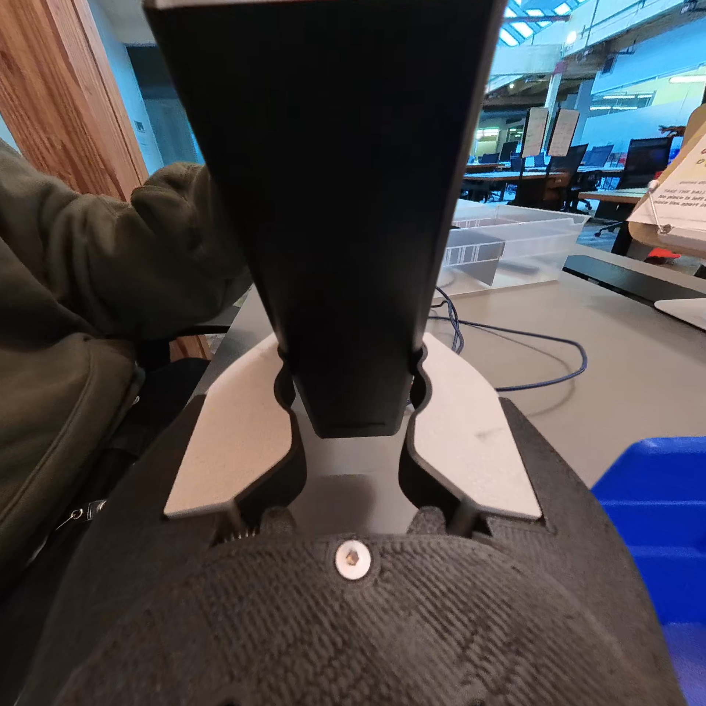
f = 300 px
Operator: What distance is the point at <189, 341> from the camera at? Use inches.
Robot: 37.2 inches
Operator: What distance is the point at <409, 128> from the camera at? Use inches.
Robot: 2.1 inches
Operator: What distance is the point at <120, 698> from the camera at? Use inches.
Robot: 1.5 inches
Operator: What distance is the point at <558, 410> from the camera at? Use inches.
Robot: 9.8 inches
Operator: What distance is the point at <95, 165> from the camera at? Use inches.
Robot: 26.2 inches
